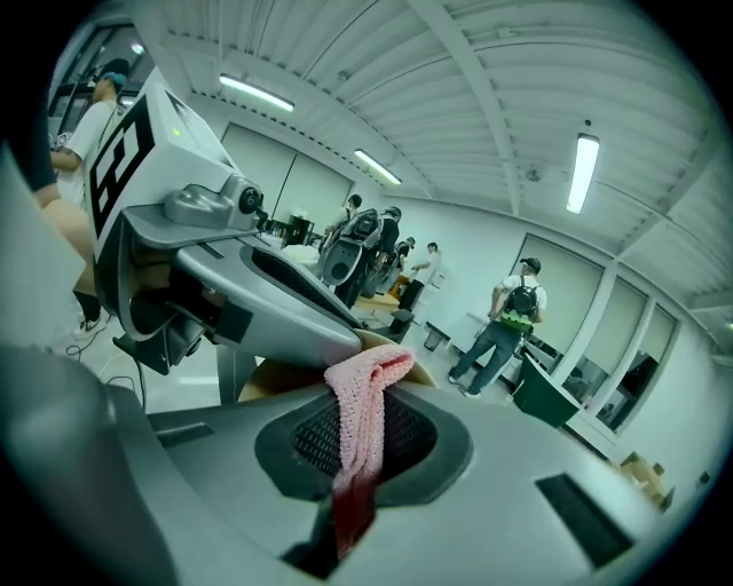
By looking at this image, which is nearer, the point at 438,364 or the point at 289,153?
the point at 438,364

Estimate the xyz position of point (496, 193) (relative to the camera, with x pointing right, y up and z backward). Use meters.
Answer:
(2.305, 1.758, -2.435)

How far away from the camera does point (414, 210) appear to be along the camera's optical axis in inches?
161.18

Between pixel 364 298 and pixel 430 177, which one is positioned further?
pixel 430 177

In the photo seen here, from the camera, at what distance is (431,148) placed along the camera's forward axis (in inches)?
85.68

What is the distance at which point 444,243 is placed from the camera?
138.12 inches

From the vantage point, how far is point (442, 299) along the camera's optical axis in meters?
3.452

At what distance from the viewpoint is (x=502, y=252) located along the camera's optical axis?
9.032 feet

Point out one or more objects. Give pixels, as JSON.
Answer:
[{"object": "pink knitted cloth", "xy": [363, 402]}]

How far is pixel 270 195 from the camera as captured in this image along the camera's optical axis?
357.8 centimetres

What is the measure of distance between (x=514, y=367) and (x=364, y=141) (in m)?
4.894

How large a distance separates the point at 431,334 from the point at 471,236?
220.6 cm

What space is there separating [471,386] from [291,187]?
5291mm

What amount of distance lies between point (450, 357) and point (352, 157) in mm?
4803

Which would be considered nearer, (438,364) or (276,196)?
(438,364)

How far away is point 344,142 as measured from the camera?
9.837 ft

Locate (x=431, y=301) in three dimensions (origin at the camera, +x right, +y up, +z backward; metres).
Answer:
(1.219, -0.186, -3.211)

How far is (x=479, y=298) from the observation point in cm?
297.9
